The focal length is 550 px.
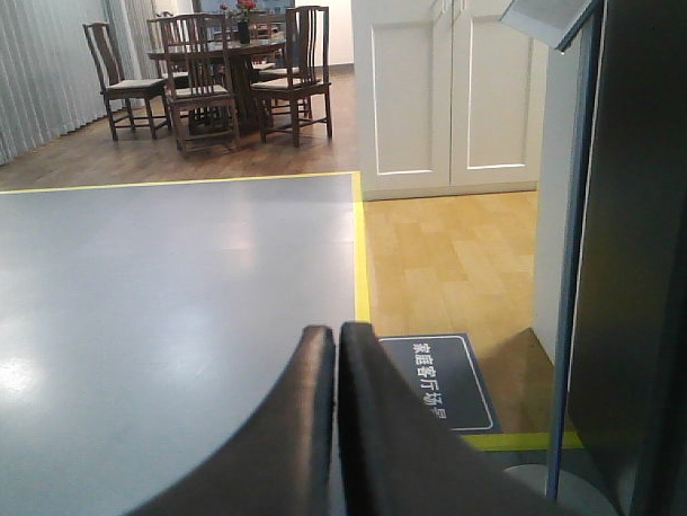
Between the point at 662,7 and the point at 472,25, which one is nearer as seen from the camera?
the point at 662,7

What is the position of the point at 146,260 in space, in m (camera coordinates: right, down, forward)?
(-0.915, 0.012, 2.584)

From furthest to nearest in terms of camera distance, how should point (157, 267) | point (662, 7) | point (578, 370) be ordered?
1. point (157, 267)
2. point (578, 370)
3. point (662, 7)

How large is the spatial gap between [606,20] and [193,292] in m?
1.741

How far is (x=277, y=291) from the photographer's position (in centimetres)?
218.8

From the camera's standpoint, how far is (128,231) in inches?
116.28

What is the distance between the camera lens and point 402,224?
266.3cm

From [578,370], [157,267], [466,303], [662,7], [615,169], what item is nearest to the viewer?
[662,7]

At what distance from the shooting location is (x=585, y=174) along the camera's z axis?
793 millimetres

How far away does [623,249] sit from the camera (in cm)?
103.8

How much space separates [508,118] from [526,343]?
148.5cm

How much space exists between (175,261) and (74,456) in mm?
1162

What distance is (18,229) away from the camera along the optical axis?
3.162m

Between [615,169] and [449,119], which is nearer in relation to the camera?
[615,169]

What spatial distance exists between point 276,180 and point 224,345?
1817 mm

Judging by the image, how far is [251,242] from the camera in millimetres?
2657

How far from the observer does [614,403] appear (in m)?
1.130

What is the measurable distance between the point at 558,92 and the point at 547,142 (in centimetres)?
14.7

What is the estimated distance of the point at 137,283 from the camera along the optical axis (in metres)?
2.381

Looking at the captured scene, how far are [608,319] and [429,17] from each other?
6.439ft

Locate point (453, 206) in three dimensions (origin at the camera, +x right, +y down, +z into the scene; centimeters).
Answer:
(55.6, -26.0, 281.1)

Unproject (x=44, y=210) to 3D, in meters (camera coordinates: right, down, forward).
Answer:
(-1.856, -0.299, 3.438)

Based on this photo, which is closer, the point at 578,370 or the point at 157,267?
the point at 578,370
